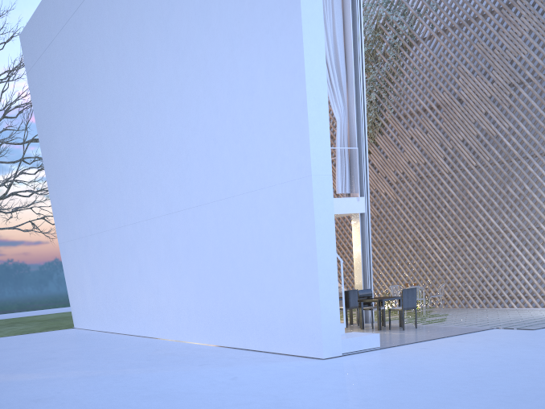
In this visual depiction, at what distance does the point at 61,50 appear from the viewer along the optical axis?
10560 mm

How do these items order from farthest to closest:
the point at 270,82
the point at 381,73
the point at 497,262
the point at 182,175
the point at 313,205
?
the point at 381,73 → the point at 497,262 → the point at 182,175 → the point at 270,82 → the point at 313,205

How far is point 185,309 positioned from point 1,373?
7.10 feet

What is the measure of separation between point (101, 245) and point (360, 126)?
4065mm

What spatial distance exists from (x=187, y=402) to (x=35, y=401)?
4.25 ft

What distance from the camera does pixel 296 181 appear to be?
5.79 m

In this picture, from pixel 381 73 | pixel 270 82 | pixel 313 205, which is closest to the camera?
pixel 313 205

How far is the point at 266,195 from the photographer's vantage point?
20.3ft

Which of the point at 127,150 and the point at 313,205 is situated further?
the point at 127,150

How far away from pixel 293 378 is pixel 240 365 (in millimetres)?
995

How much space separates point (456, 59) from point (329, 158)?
4350mm

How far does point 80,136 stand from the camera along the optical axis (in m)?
10.3

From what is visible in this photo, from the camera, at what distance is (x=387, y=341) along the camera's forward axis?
6.25m

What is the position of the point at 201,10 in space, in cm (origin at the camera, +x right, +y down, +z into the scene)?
(-61, -153, 701)

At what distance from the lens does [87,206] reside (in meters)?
10.5

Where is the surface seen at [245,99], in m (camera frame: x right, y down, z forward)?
(-0.22, -0.79, 6.42)

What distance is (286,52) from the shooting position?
5863 millimetres

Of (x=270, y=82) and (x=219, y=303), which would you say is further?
(x=219, y=303)

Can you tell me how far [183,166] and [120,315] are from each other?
10.2 ft

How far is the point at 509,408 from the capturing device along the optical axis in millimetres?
3239

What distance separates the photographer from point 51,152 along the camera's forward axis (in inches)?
460

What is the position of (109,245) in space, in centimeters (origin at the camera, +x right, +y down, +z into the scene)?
(-225, 54, 983)

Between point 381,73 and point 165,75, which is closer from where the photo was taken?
point 165,75
